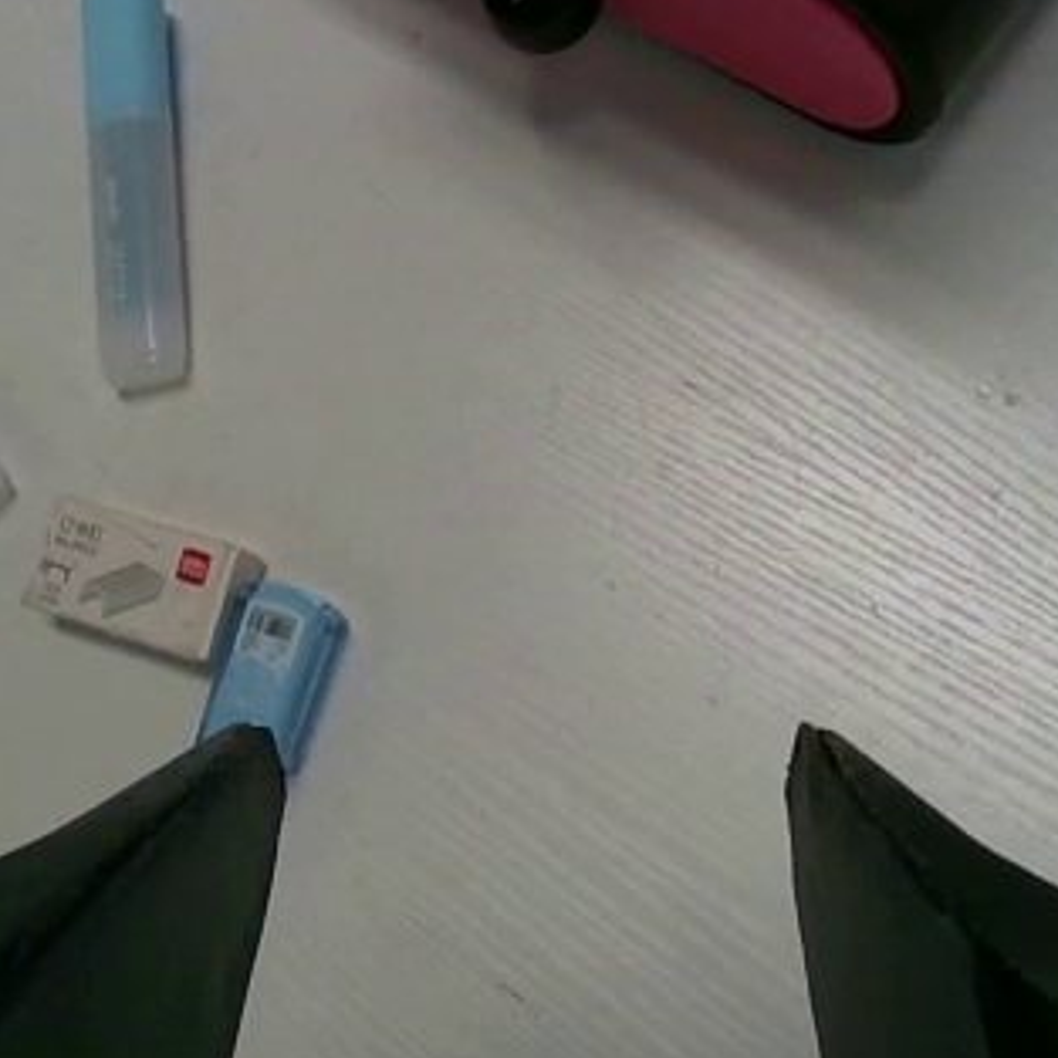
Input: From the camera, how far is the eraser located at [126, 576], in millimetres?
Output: 331 millimetres
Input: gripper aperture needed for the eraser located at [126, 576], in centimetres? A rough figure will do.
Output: 3 centimetres
